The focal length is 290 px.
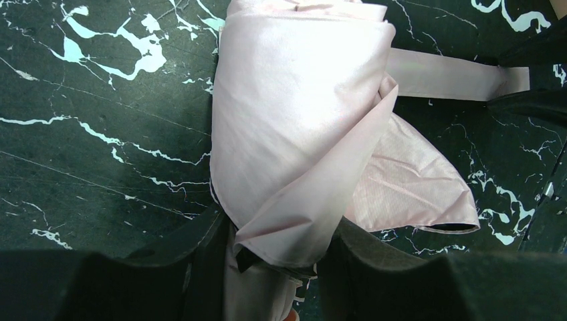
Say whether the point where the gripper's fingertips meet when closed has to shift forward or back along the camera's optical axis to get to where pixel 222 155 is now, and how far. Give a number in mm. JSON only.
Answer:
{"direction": "back", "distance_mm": 41}

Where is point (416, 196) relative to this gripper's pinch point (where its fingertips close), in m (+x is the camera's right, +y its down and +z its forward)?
(0.087, 0.003, 0.027)

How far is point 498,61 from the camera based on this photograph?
0.204 meters

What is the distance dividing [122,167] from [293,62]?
0.298 feet

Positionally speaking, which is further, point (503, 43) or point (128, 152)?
point (503, 43)

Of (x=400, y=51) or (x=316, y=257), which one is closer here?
(x=316, y=257)

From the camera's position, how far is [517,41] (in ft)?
0.687

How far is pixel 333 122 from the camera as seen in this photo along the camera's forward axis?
100mm

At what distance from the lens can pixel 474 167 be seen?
213 millimetres

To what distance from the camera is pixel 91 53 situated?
0.398ft

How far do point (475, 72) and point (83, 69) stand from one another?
22.8 cm

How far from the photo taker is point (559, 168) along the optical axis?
0.825ft

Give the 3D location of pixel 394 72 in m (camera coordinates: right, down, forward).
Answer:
(0.069, -0.054, 0.171)

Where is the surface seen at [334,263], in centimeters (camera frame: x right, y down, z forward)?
(1.9, 3.4, 9.7)

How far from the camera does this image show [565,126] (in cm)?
17.9

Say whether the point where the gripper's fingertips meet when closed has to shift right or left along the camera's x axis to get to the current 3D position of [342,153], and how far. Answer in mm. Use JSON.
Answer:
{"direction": "right", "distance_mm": 24}

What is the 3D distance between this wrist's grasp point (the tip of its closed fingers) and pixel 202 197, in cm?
3.6

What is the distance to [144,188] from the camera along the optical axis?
0.136 metres

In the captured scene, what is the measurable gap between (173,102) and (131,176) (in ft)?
0.130

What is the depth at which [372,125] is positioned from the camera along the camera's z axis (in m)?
0.104

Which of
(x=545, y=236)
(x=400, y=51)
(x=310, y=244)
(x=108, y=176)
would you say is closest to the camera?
(x=310, y=244)

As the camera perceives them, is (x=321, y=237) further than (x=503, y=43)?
No

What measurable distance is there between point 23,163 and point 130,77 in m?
0.056

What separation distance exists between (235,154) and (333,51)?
4.9cm

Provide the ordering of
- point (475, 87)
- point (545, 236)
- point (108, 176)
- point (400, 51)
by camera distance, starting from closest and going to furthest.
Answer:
1. point (108, 176)
2. point (400, 51)
3. point (475, 87)
4. point (545, 236)

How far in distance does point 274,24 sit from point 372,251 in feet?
0.260

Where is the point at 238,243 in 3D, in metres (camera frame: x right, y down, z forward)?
(-0.014, 0.028, 0.102)
